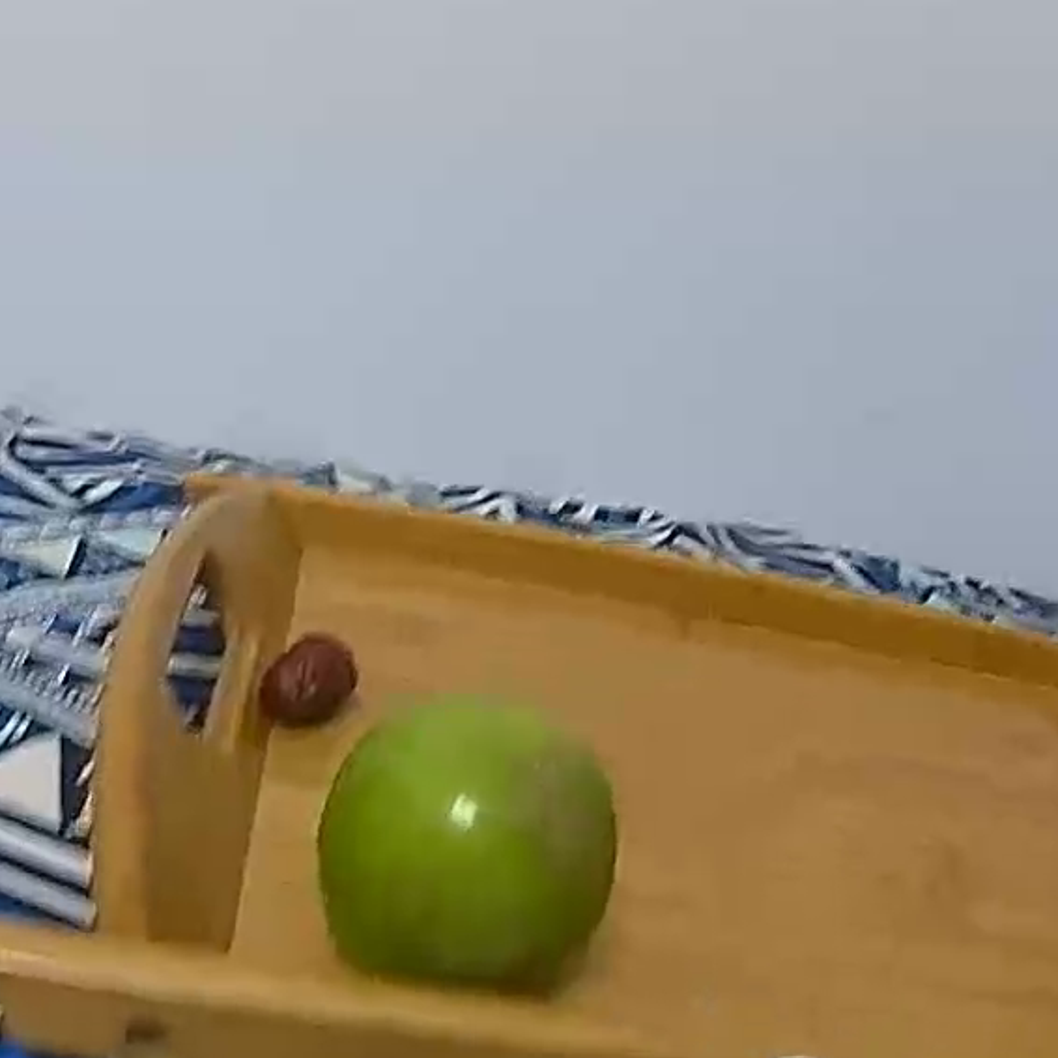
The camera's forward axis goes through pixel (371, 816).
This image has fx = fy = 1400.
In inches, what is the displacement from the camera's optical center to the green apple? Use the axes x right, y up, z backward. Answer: (0.8, -0.7, -9.5)
